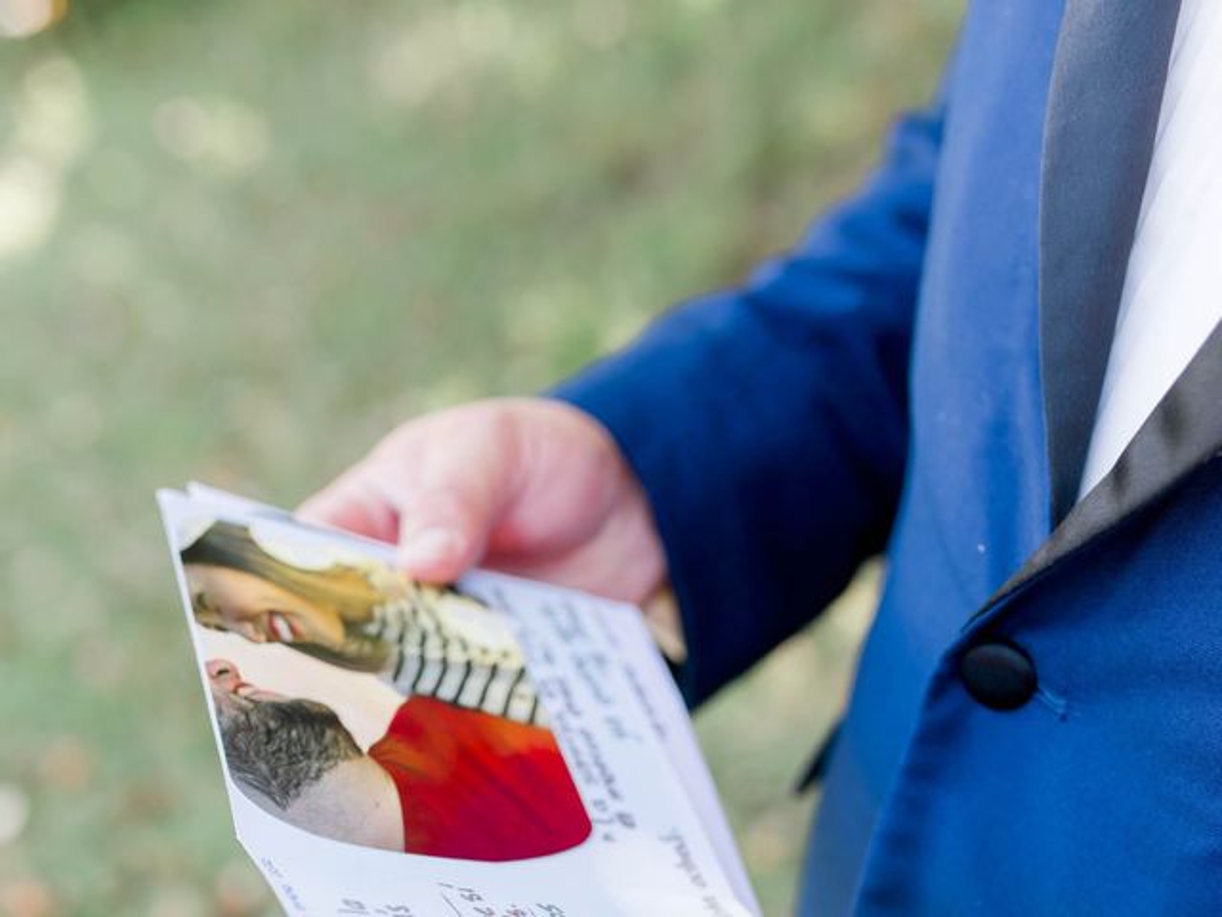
- pixel (779, 333)–the printed photograph at (375, 700) distance (centimetres): 19.0
- camera range to the printed photograph (centimetres): 58.1
- pixel (1159, 10) depth (centimetres): 50.2
- sensor-to-pixel (260, 574) distance (centimetres): 60.9
